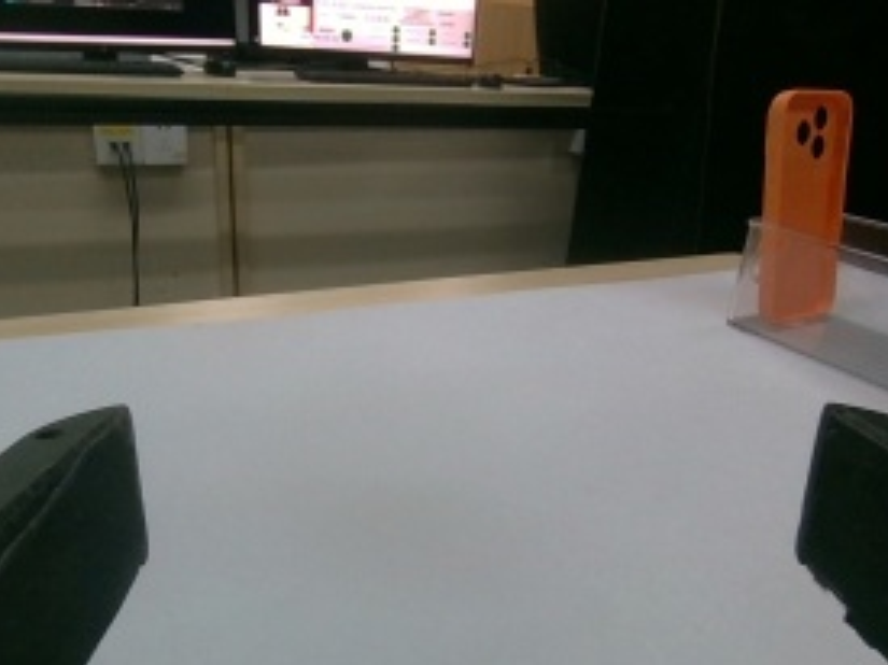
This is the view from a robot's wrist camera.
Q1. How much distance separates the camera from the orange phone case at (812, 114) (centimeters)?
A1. About 46.2 centimeters.

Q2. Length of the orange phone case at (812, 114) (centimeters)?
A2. About 15.1 centimeters.

